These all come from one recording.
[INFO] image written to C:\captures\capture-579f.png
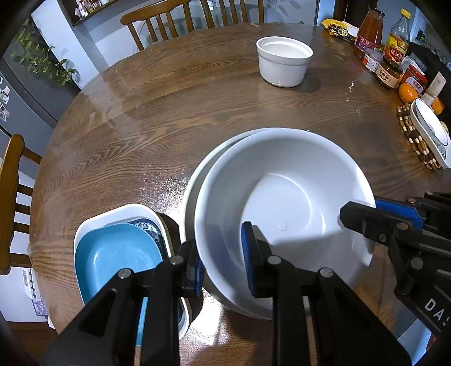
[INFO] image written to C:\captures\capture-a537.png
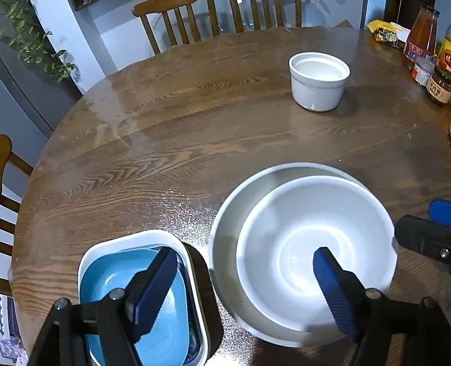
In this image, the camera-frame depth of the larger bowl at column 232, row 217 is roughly 168 mm.
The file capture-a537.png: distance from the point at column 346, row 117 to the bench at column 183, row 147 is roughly 235 mm
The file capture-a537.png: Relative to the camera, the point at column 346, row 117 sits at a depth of 265 mm.
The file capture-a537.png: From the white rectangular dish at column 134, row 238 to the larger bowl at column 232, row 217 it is 110 mm.
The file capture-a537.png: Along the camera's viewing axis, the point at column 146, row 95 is 391 mm out.
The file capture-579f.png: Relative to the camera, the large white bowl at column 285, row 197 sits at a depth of 134 mm.
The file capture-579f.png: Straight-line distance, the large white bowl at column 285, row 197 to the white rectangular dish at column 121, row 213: 162 mm.
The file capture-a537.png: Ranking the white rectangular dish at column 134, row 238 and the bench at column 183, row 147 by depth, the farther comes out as the bench.
